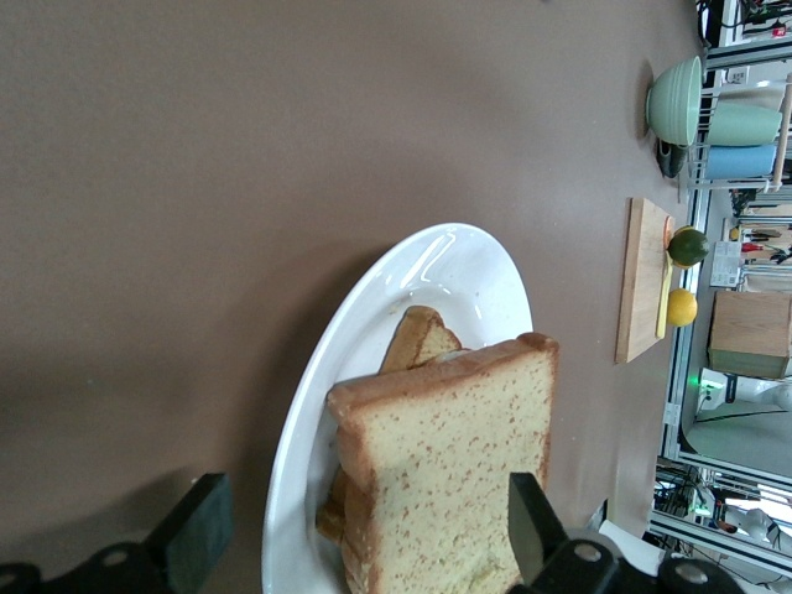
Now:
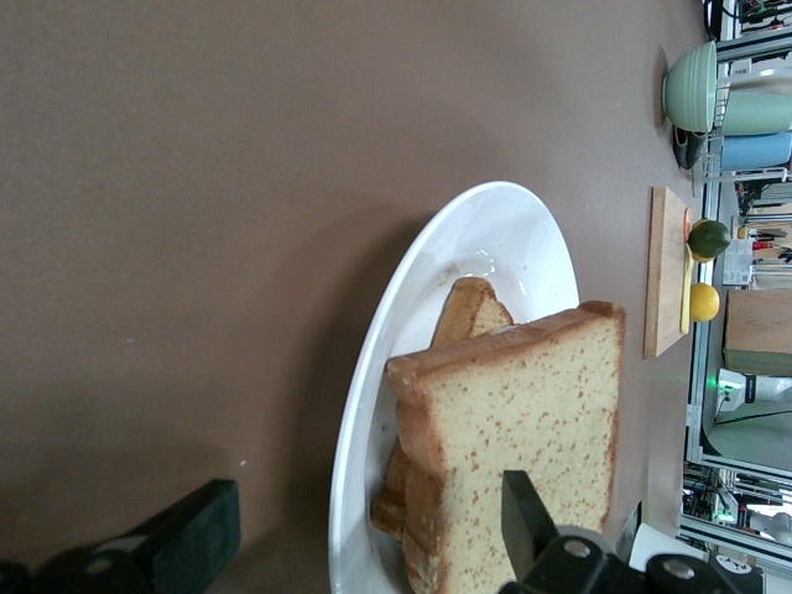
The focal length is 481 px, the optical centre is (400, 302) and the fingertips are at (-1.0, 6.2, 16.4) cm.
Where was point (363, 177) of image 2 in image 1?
[321, 218]
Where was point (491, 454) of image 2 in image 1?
[422, 475]
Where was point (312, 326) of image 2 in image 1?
[265, 354]
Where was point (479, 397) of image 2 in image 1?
[410, 426]
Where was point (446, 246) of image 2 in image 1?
[394, 282]
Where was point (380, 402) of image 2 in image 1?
[324, 424]
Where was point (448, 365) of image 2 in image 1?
[381, 398]
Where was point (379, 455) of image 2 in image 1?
[326, 468]
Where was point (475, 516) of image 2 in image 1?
[406, 529]
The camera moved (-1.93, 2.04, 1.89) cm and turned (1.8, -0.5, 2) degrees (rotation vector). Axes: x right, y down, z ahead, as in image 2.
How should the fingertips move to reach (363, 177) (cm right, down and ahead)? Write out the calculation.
Match in image 1: (321, 218)
Lens distortion: small
Without the rotation = (321, 218) rotated by (-1.8, 0.5, -2) degrees = (323, 236)
Parallax in y = 236 - 177 = 59 px
Pixels from centre = 236 - 302 = -66 px
Depth = (focal length × move down - pixels from centre × move ahead) / parallax = (481 × 2.04 - (-66) × 1.89) / 59 = (981.24 - (-124.74)) / 59 = 1105.98 / 59 = 18.7 cm
Right of the camera = (x - centre x) × depth / focal length = (363 - 400) × 18.7 / 481 = -1.4 cm
Down from the camera = (y - centre y) × depth / focal length = (177 - 302) × 18.7 / 481 = -4.9 cm
From the fingertips = (right, down, depth) - fingertips = (-1.4, -4.9, 18.7) - (-1.0, 6.2, 16.4) = (-0.4, -11.1, 2.3) cm
Between the fingers? no
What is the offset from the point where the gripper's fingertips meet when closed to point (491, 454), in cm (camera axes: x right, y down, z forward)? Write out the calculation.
Match in image 1: (422, 475)
Lens distortion: small
Without the rotation = (422, 475) rotated by (-1.8, 0.5, -2) degrees = (433, 491)
Parallax in x = 433 - 491 = -58 px
Pixels from centre = 433 - 400 = 33 px
Depth = (focal length × move right - pixels from centre × move ahead) / parallax = (481 × (-1.93) - 33 × 1.89) / (-58) = (-928.33 - 62.37) / (-58) = -990.7 / (-58) = 17.1 cm
Right of the camera = (x - centre x) × depth / focal length = (491 - 400) × 17.1 / 481 = 3.2 cm
Down from the camera = (y - centre y) × depth / focal length = (454 - 302) × 17.1 / 481 = 5.4 cm
From the fingertips = (right, down, depth) - fingertips = (3.2, 5.4, 17.1) - (-1.0, 6.2, 16.4) = (4.2, -0.8, 0.7) cm
Between the fingers? maybe
